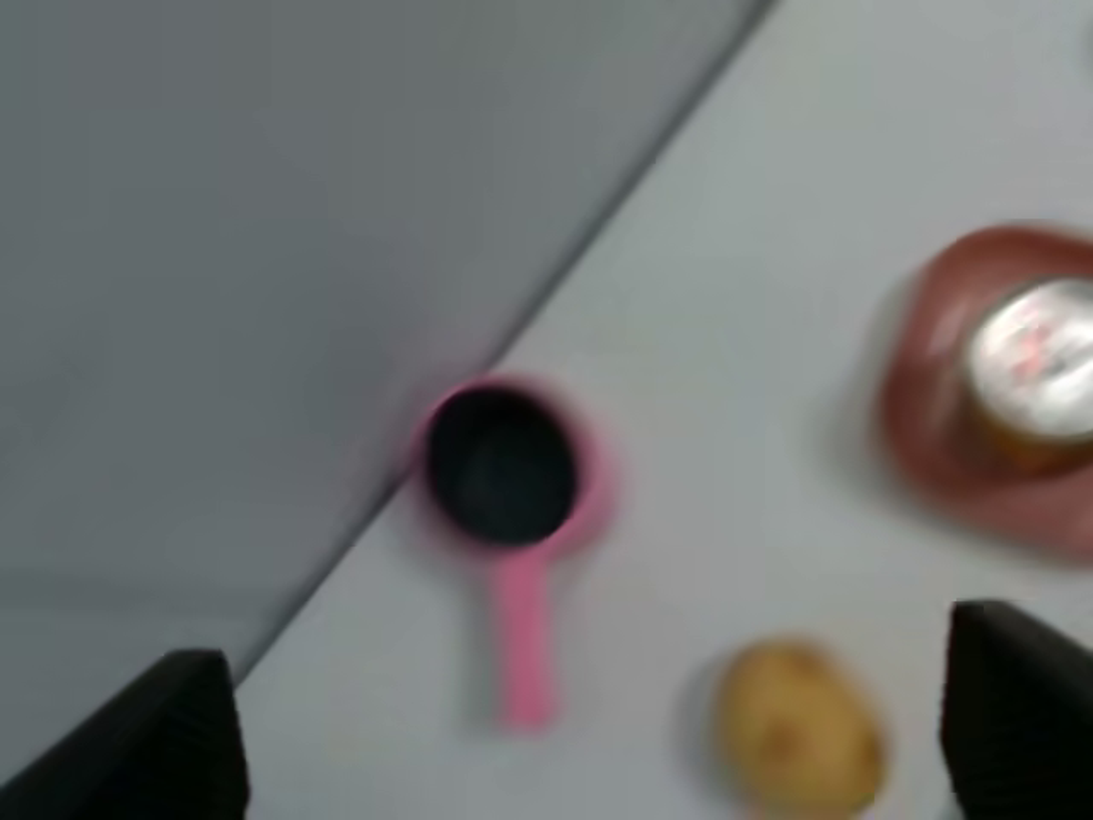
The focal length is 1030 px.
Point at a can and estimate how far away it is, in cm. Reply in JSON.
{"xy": [1032, 368], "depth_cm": 41.0}
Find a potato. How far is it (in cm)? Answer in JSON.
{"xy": [798, 726], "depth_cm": 40.0}
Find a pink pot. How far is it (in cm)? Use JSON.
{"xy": [506, 496], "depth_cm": 47.1}
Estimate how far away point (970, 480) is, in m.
0.452
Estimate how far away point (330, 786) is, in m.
0.519
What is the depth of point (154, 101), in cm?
30.6
